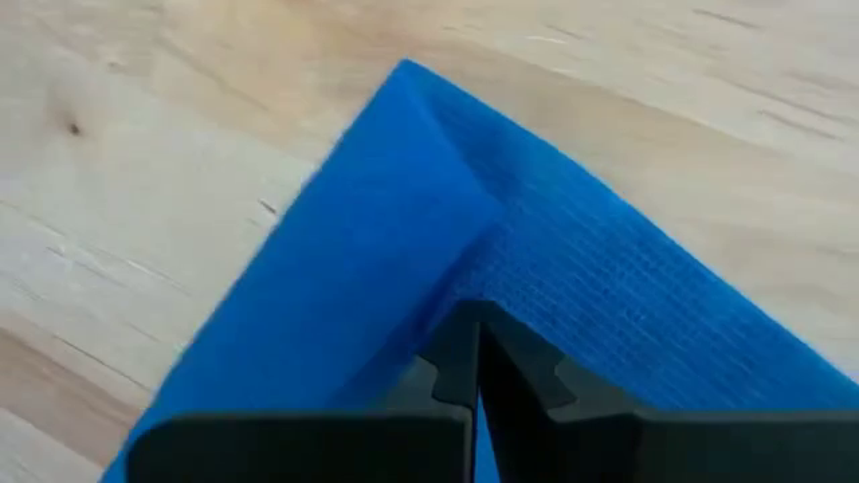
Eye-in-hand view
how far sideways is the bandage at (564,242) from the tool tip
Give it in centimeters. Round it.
2 right
